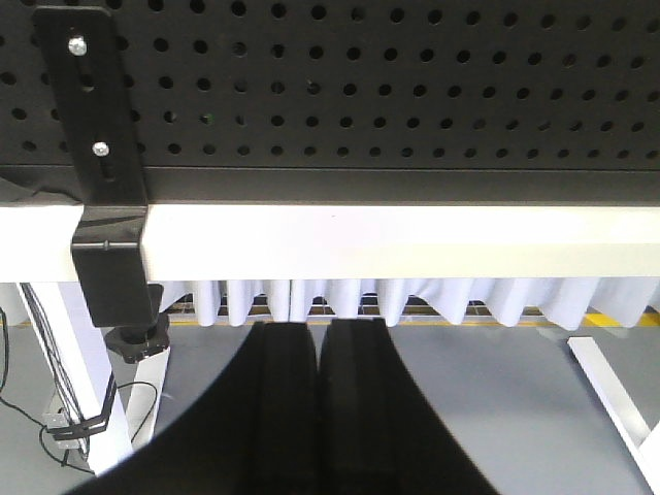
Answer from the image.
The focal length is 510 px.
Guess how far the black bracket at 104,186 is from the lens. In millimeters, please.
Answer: 258
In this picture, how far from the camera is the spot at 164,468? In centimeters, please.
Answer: 6.5
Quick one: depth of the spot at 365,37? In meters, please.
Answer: 0.224
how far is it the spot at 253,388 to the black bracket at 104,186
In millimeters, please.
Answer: 204
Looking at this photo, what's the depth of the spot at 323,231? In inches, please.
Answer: 10.3
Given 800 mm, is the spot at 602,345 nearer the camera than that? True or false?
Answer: False
